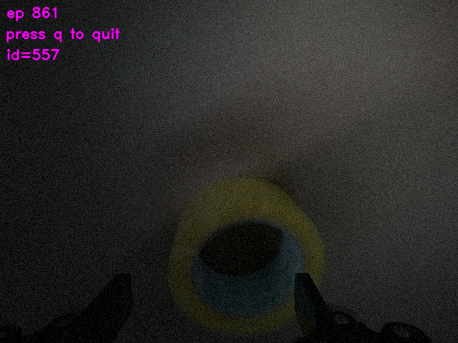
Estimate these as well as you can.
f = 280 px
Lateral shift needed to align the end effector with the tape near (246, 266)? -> It's 24mm to the right.
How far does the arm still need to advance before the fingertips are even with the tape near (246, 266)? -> Roughly 79mm ahead of the tips.
